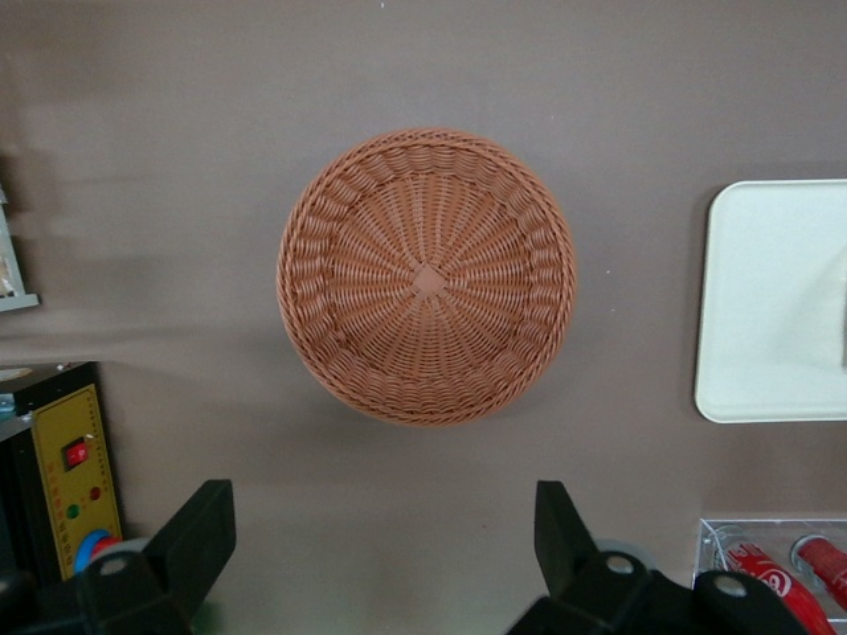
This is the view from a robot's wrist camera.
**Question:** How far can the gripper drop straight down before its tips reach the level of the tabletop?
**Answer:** I'd estimate 40.7 cm.

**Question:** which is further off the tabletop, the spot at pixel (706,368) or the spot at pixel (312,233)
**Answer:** The spot at pixel (312,233) is higher.

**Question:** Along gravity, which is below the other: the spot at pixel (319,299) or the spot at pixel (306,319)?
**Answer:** It's the spot at pixel (319,299).

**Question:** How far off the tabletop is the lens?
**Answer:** It's 55.8 cm up.

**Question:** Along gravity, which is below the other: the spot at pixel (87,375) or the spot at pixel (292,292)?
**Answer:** It's the spot at pixel (87,375).

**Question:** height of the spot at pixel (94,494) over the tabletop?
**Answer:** Its height is 4.3 cm.

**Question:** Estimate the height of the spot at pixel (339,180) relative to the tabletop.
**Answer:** It's 4.4 cm up.

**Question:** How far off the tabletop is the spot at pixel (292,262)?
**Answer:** Its height is 4.9 cm.

